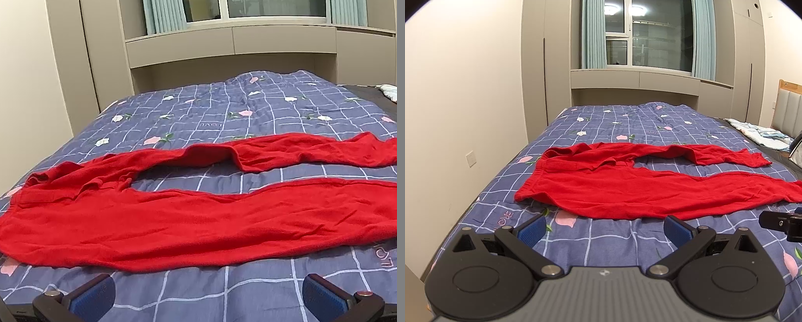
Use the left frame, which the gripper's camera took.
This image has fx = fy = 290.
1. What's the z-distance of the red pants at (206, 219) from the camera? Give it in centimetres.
Around 37.0 centimetres
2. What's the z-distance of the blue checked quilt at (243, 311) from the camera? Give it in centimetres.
Around 21.5 centimetres
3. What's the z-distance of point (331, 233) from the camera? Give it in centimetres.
Around 28.9 centimetres
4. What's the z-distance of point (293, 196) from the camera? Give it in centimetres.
Around 37.1 centimetres
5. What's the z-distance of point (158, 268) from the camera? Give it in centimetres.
Around 29.8 centimetres
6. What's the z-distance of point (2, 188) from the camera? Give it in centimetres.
Around 128.1 centimetres
